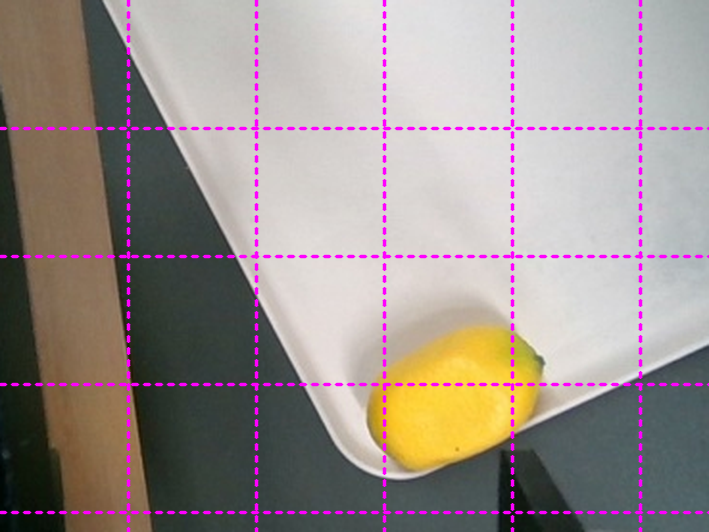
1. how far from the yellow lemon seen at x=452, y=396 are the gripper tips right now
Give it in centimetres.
18
